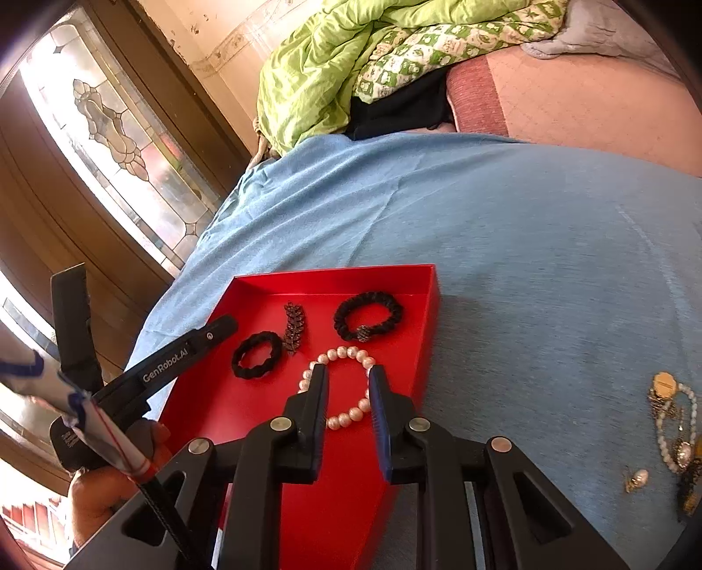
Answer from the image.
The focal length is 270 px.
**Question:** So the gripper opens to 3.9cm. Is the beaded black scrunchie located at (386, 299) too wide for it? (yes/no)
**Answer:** Yes.

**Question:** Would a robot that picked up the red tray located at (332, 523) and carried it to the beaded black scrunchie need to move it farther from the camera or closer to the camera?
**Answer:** farther

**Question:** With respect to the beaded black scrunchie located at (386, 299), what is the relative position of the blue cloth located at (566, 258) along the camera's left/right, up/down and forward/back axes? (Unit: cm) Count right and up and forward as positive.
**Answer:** (16.4, 3.7, -5.1)

